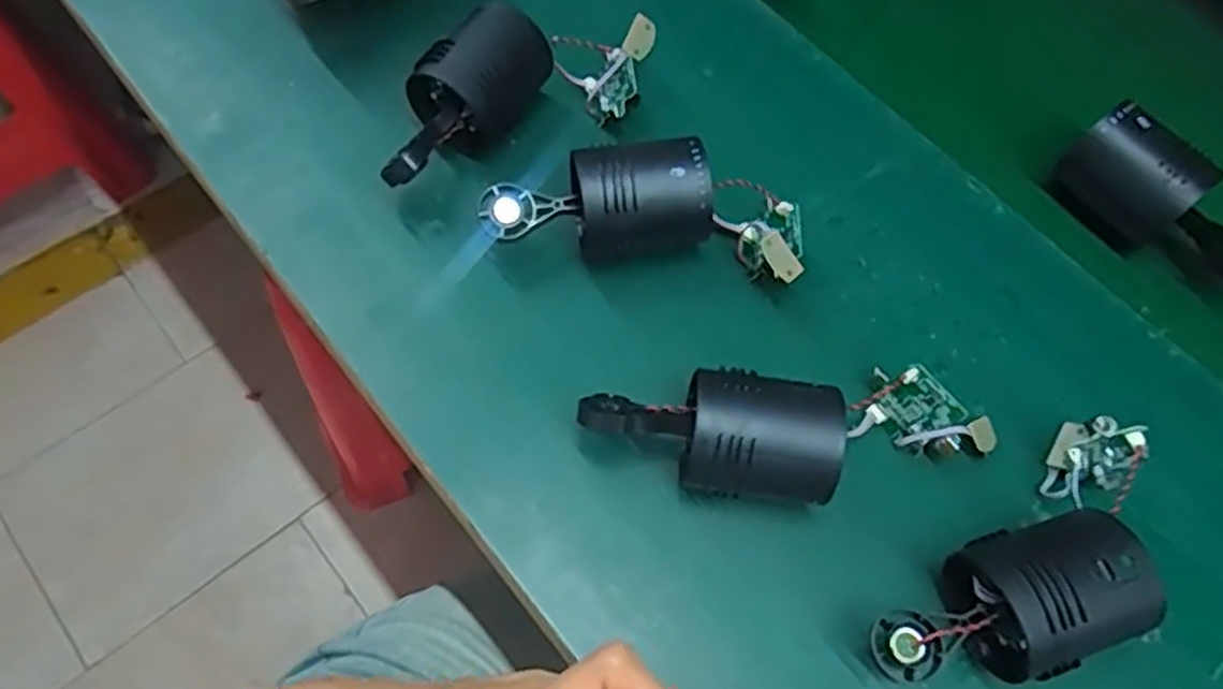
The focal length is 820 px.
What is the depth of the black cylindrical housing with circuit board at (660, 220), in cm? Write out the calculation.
Opposite edges: (482, 195), (802, 224)
Actual size: about 16.6 cm
Size in pixels = sqrt((802 - 482)^2 + (224 - 195)^2) = 321 px
Depth = focal length * actual size / size in pixels = 820 * 16.6 / 321 = 42.4 cm
